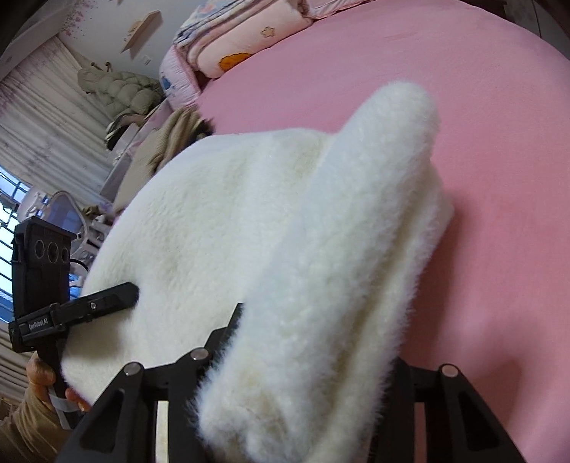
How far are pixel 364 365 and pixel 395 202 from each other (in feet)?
0.230

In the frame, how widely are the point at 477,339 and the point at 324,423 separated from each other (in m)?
0.131

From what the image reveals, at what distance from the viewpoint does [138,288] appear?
6.59 inches

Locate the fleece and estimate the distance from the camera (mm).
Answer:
(221, 231), 169 mm

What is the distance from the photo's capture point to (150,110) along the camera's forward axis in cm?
142.2

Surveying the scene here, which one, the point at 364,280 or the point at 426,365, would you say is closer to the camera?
the point at 364,280

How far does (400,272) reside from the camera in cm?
9.0

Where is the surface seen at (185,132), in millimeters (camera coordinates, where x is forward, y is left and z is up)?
(504, 245, 248)

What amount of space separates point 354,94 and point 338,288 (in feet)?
1.120

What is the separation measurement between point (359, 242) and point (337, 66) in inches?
18.82

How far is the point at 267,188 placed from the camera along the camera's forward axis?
16.4 cm

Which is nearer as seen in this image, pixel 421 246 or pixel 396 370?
pixel 396 370

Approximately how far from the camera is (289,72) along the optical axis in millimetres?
510

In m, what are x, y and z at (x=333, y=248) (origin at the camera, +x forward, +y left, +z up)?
(0.094, -0.020, -0.007)

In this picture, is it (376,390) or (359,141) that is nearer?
(376,390)

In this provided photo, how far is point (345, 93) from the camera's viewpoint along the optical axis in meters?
0.329

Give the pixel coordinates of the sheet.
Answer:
[499, 177]

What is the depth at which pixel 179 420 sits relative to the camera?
0.046 m

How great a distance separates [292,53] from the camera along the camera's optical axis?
1.991 feet
